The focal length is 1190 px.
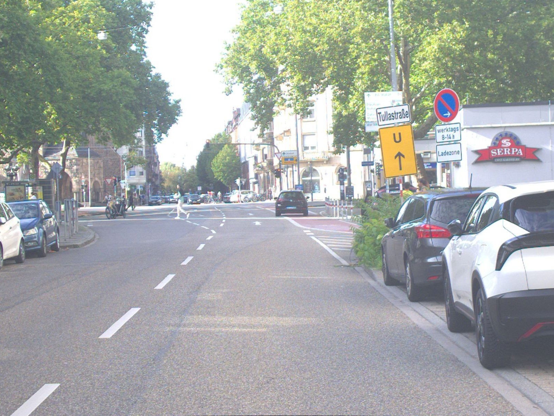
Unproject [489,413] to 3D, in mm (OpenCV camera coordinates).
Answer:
(1474, 1411, 8229)

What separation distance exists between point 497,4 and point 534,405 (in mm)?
51189

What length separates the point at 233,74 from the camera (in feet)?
219

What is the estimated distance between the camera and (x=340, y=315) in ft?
48.8

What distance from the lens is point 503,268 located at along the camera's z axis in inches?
376

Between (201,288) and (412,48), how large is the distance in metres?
45.2

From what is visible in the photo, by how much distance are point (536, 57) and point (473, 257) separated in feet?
151

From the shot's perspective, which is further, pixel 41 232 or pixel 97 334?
pixel 41 232

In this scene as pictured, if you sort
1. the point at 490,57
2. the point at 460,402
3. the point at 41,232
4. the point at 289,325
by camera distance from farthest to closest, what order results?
the point at 490,57, the point at 41,232, the point at 289,325, the point at 460,402

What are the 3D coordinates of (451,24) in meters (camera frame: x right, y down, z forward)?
(8.15, -8.52, 55.48)

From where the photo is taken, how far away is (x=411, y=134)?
68.4ft

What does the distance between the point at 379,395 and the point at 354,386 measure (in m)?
0.48

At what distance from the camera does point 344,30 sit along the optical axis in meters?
59.0

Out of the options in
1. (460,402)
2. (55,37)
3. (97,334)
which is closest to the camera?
(460,402)

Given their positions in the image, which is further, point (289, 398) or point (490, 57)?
point (490, 57)

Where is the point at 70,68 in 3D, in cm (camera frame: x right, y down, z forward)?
(-1315, -884, 7559)

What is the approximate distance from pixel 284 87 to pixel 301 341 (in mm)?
56533

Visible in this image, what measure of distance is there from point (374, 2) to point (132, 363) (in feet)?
158

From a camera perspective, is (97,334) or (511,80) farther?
(511,80)

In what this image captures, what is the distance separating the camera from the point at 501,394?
902 centimetres

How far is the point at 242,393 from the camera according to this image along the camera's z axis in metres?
9.05

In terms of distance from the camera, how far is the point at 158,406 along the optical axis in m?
8.33

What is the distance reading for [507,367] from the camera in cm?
949
